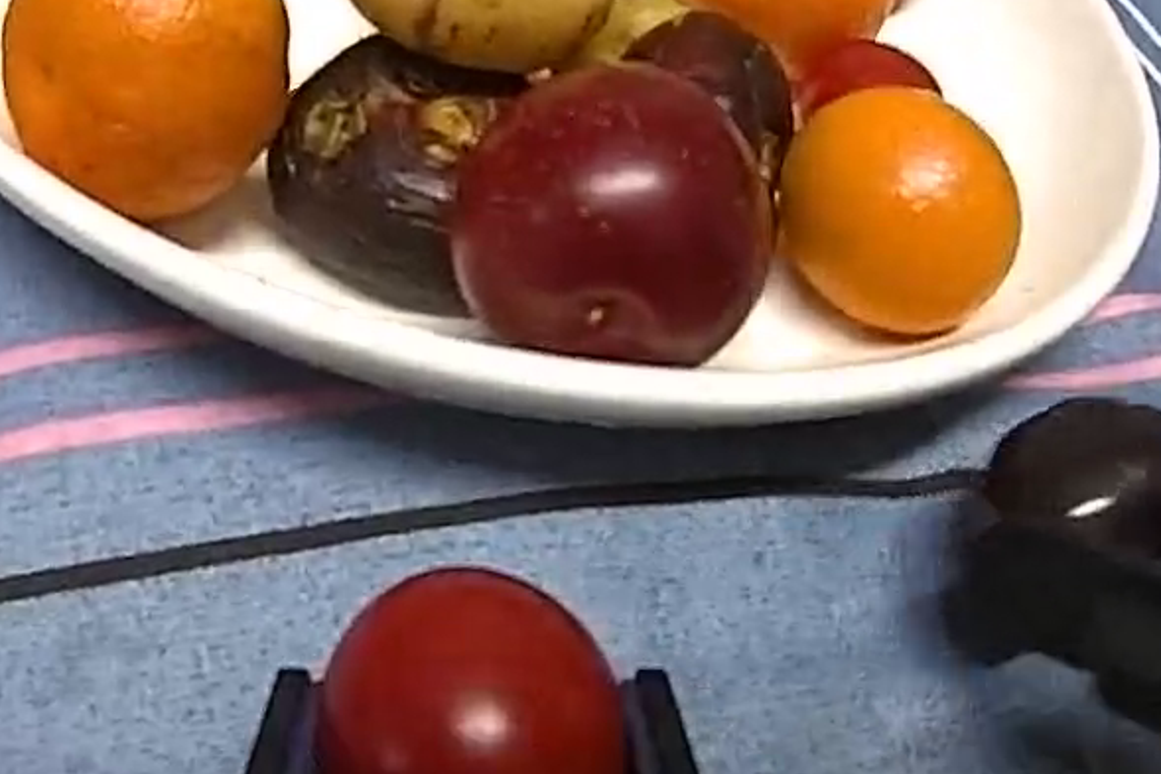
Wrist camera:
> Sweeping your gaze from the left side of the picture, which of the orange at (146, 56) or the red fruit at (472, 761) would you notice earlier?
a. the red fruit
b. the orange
b. the orange
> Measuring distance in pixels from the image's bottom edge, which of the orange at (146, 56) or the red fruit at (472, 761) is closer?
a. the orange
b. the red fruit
b. the red fruit
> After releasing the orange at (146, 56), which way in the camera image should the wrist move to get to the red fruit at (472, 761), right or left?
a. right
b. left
a. right
